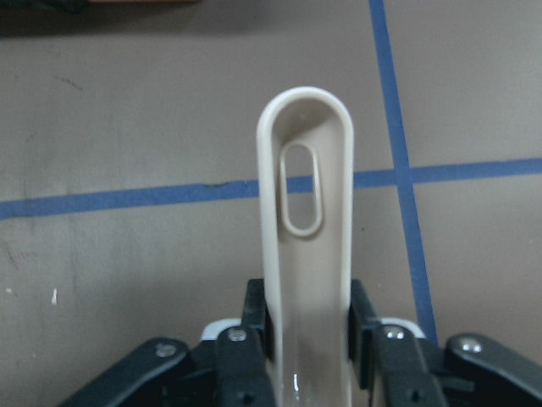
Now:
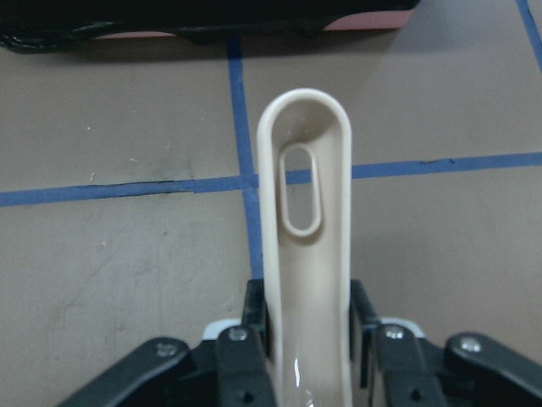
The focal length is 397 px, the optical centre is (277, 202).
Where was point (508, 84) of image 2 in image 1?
[333, 80]
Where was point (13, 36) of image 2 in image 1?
out of view
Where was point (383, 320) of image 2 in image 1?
on the gripper
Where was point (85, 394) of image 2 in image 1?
on the gripper
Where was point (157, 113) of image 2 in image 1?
out of view
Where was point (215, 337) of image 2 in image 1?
on the gripper
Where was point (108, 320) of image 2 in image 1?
out of view
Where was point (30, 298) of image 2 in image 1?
out of view
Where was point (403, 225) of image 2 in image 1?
[171, 267]
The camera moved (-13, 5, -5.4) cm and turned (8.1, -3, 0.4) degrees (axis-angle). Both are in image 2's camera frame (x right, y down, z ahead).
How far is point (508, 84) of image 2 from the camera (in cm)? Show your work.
Same point in image 1: (333, 80)
Lens distortion: small
Without the rotation = (333, 80) rotated by (-8.1, 3, -0.4) degrees = (352, 138)
Shift in x = 352 - 508 = -156 px
Pixels from centre = 352 - 277 = 75 px
Depth = (focal length * move right - pixels from centre * move ahead) / shift = (397 * (-13) - 75 * (-5.4)) / (-156) = (-5161 - (-405)) / (-156) = -4756 / (-156) = 30.5 cm
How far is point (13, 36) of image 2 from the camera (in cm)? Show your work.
Same point in image 1: out of view, so can't triangulate
Depth ~ 27.6 cm
